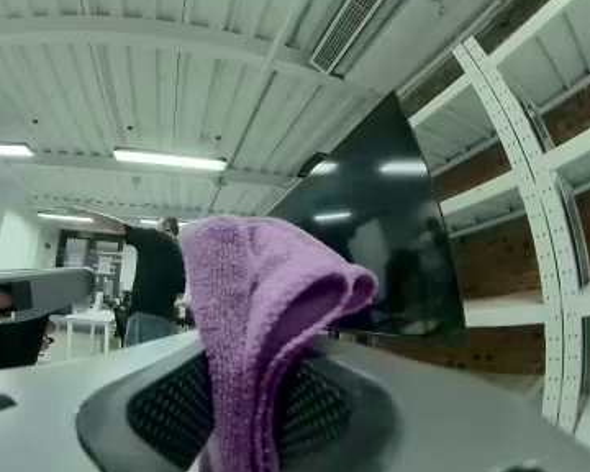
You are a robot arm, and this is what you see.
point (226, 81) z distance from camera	1816 mm
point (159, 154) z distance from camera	2126 mm
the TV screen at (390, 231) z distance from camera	751 mm
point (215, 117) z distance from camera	2238 mm
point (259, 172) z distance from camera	3504 mm
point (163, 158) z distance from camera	2188 mm
